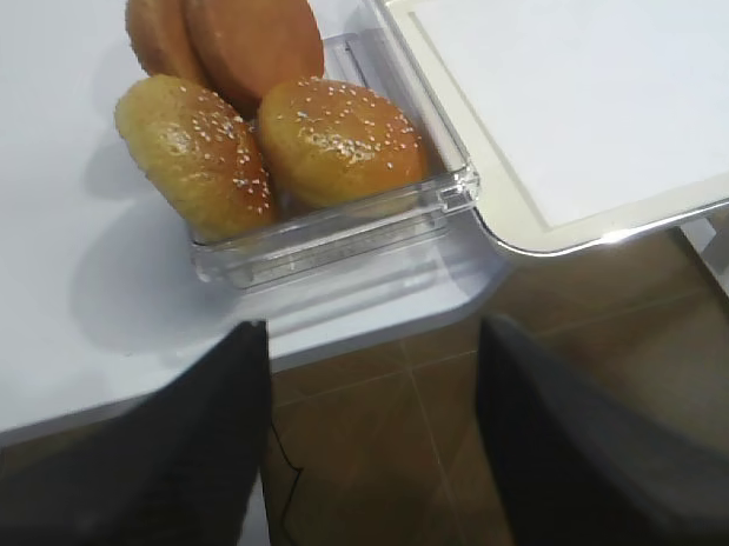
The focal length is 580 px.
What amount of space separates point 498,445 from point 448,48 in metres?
0.326

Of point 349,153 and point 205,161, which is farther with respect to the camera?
point 349,153

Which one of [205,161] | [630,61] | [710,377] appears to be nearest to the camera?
[205,161]

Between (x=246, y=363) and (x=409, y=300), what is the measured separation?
19.2 cm

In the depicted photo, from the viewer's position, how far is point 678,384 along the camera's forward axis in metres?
1.116

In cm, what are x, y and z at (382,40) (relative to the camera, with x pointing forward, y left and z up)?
(36.9, -1.1, 15.1)

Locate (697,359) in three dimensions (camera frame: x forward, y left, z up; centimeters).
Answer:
(113.8, -64.8, -16.8)

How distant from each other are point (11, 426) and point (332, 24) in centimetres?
31.3

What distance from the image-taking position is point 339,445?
109.9 centimetres

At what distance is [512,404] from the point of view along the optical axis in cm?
9.8

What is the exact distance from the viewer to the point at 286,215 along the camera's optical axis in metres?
0.286

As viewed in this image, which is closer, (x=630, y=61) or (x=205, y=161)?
(x=205, y=161)

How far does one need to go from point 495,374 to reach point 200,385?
52 millimetres

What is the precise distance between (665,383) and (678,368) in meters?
0.042

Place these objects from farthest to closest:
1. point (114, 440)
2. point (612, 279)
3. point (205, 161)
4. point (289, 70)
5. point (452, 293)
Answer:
point (612, 279) → point (289, 70) → point (452, 293) → point (205, 161) → point (114, 440)

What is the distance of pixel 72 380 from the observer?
27.9cm

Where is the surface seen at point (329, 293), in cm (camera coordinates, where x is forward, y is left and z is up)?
(29.4, 1.8, -1.0)

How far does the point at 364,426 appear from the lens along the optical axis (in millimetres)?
1113

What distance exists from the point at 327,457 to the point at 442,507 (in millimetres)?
222

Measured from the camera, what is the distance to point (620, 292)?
122.4cm

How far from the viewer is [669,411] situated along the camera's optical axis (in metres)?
1.091

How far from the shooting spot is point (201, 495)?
7.9cm

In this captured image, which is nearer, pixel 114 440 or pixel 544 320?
pixel 114 440
